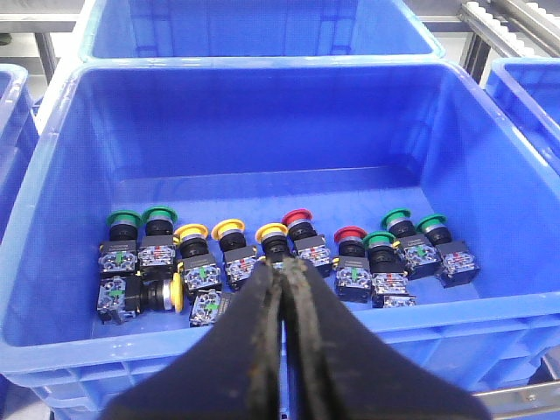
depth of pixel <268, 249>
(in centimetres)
roughly 46.3 cm
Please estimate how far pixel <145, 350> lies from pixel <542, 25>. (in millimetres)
roughly 1123 mm
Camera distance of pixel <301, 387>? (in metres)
roughly 0.082 m
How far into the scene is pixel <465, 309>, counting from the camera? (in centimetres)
roughly 27.2 cm
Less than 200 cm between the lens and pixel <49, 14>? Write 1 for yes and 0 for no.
1
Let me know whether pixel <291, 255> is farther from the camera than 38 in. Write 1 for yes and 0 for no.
0
